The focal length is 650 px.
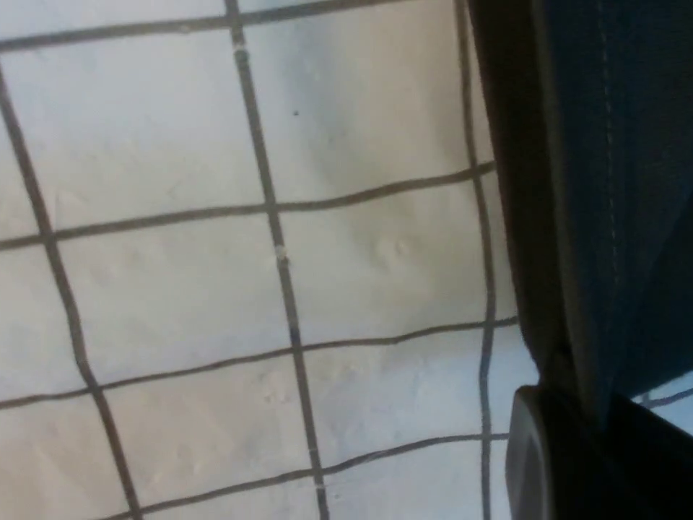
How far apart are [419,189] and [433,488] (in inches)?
3.56

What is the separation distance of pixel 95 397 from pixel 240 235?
2.20 inches

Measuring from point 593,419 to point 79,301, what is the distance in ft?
0.38

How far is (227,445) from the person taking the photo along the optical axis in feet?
0.57

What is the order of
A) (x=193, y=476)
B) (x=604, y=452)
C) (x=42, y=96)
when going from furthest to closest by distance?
1. (x=193, y=476)
2. (x=42, y=96)
3. (x=604, y=452)

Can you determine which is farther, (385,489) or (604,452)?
(385,489)

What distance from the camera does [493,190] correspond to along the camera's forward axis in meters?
0.17

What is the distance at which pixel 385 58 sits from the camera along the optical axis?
0.15 metres

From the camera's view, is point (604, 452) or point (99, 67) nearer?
point (604, 452)

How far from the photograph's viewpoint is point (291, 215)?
0.515 feet

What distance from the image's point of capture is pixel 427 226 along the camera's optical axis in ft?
0.55

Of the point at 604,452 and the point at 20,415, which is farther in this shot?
the point at 20,415

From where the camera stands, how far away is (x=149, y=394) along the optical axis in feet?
0.54

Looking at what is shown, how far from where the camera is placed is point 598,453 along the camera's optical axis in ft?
0.31

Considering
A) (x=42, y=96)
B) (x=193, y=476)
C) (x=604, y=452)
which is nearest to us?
(x=604, y=452)

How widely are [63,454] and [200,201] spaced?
76 millimetres

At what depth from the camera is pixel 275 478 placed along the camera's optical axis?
18.1 cm

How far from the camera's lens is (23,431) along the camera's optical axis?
0.16m

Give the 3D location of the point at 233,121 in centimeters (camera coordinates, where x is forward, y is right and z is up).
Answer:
(14.7, -2.6, 3.1)

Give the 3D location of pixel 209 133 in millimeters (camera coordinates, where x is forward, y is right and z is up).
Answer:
(147, -31, 29)

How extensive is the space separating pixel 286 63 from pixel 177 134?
0.03 meters

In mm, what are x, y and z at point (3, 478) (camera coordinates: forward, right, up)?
(164, -88, -56)
